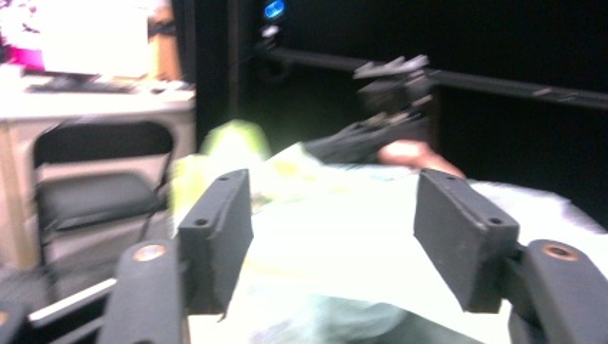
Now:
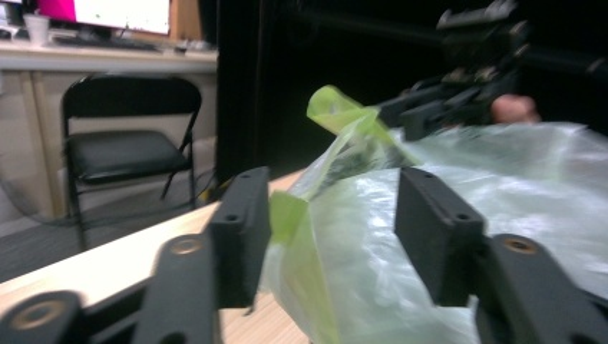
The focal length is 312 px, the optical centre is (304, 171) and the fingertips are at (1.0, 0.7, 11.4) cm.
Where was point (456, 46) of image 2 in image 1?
[375, 94]
